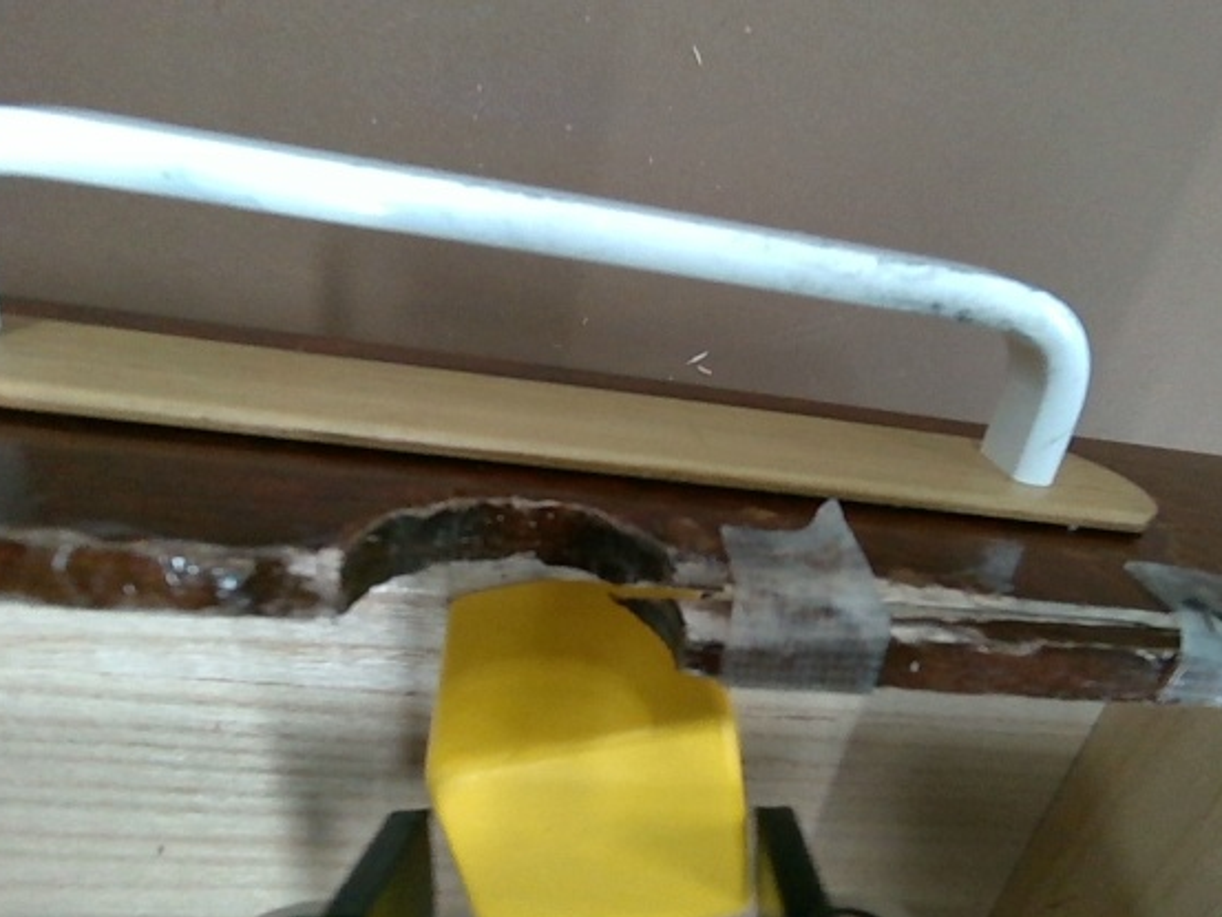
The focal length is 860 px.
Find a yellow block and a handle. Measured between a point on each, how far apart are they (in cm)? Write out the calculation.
Yellow block: pixel (588, 774), depth ≈ 12.8 cm
Handle: pixel (513, 208), depth ≈ 10.8 cm
Gap in the image plane ≈ 7.8 cm
Depth gap = 12.8 - 10.8 = 2.0 cm
Distance = √(gap in the image plane² + depth gap²) = √(7.8² + 2.0²) = 8.1 cm
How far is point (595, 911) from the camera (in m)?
0.137
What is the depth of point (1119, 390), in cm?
30.5
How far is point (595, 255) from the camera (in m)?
0.114
